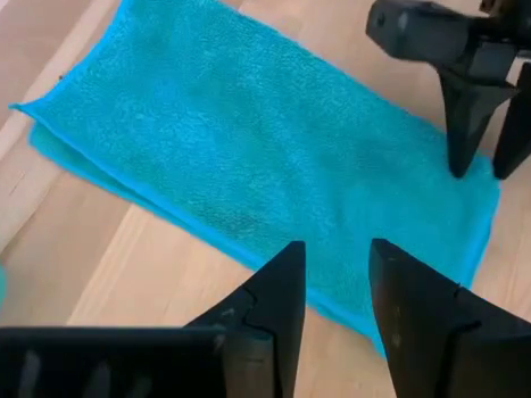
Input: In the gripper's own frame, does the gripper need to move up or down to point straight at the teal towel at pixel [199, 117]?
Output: up
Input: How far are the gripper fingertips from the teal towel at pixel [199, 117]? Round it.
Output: 17cm
